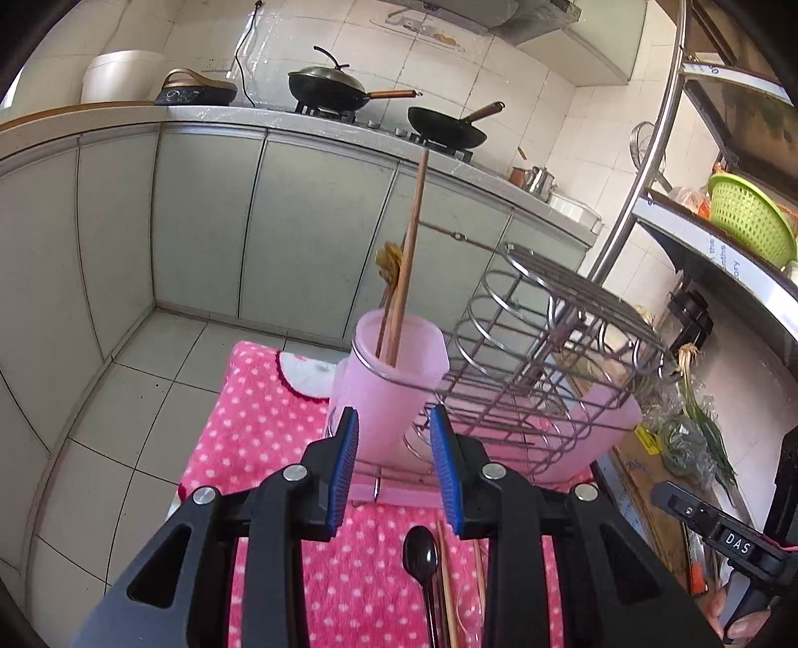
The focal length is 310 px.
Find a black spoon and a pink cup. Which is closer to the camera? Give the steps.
Black spoon: at (419, 552), depth ~ 22.2 cm
Pink cup: at (386, 405), depth ~ 18.8 cm
Compare the depths: 18.8 < 22.2
Closer: pink cup
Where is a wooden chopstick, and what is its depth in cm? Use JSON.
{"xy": [394, 325], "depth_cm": 18.6}
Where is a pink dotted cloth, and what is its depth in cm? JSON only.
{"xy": [361, 599], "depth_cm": 18.0}
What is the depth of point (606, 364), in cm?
47.6
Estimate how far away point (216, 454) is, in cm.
23.2
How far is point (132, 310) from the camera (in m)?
0.785
